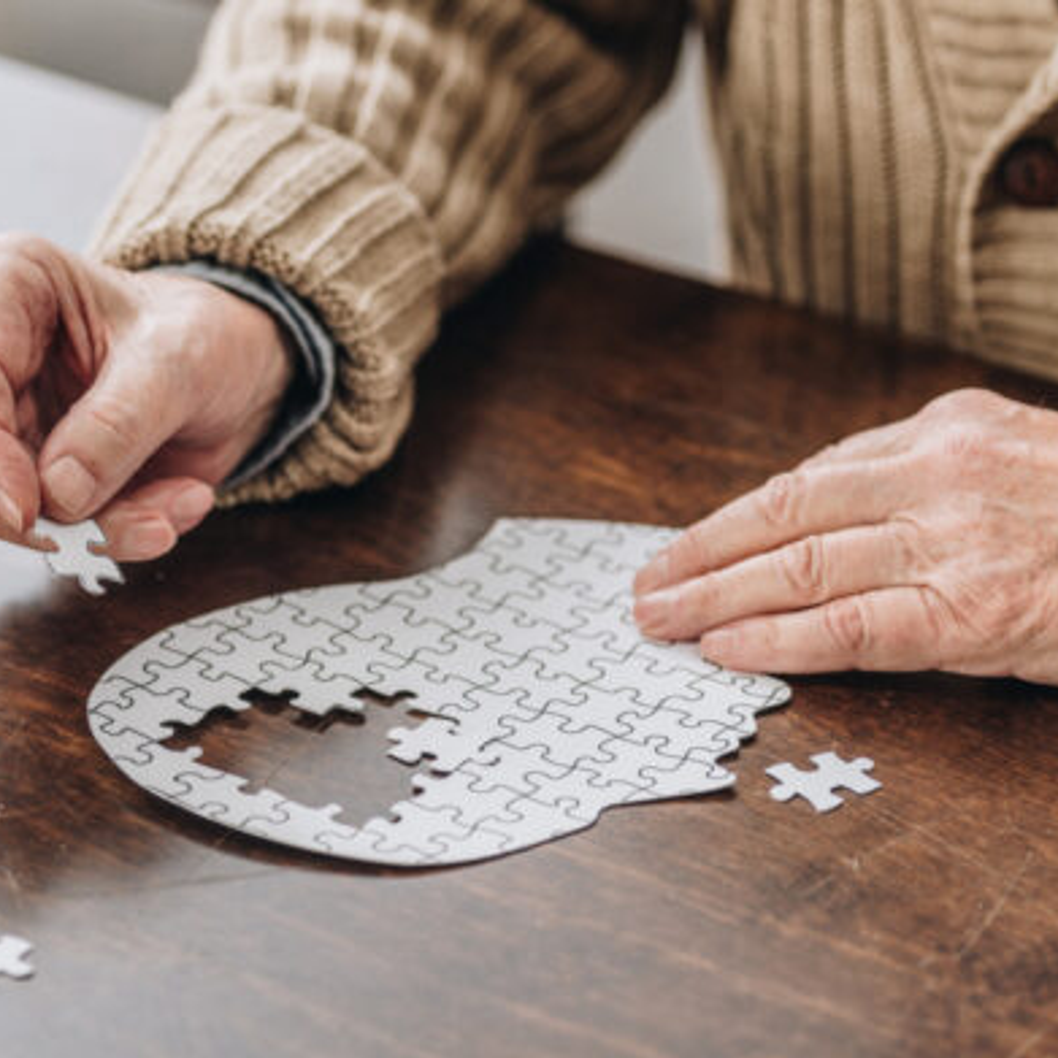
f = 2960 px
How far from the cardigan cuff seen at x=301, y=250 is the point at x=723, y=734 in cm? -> 19.7
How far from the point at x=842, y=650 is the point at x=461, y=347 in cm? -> 21.8
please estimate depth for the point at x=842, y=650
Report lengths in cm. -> 74.4
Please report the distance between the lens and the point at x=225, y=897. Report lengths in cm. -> 66.7
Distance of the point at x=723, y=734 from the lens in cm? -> 72.3
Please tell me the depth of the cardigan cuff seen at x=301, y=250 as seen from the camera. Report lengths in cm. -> 83.0
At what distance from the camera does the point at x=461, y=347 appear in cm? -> 92.2
